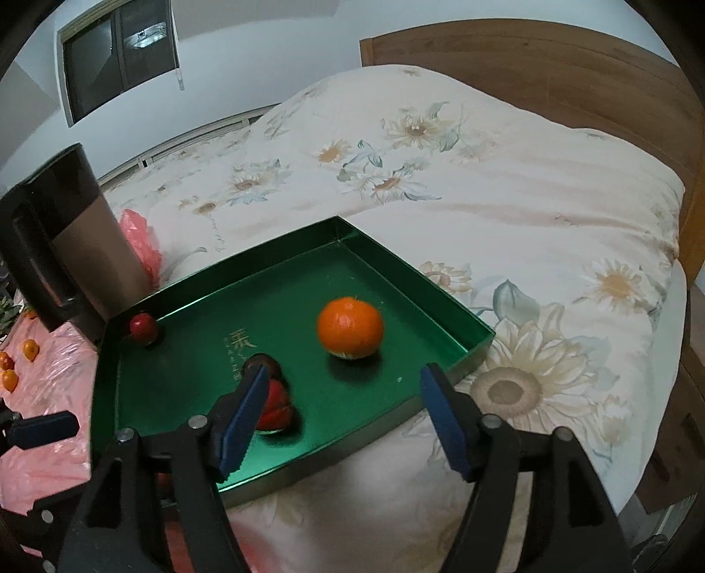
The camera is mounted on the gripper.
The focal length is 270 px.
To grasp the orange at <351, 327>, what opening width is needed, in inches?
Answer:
1.7 in.
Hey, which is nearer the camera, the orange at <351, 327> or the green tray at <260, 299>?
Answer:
The orange.
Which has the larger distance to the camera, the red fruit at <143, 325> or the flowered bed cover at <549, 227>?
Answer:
The flowered bed cover.
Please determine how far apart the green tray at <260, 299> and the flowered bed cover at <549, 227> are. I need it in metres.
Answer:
0.343 m.
